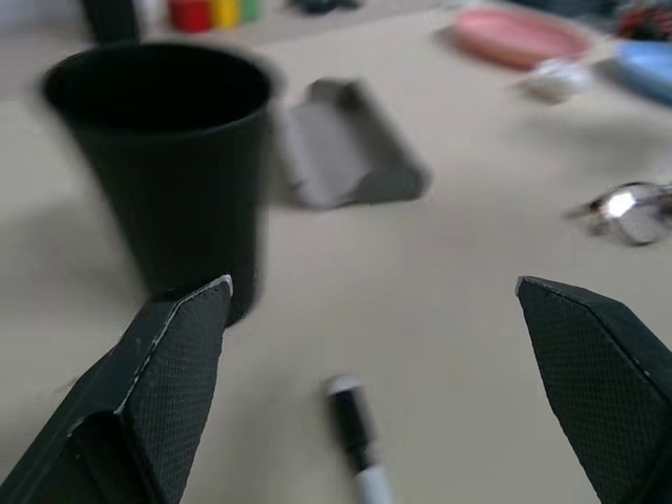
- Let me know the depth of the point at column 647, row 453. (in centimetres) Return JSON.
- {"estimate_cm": 6.0}
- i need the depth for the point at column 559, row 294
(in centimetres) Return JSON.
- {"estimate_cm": 8.5}
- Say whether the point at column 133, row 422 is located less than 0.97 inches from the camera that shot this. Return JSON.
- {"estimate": false}
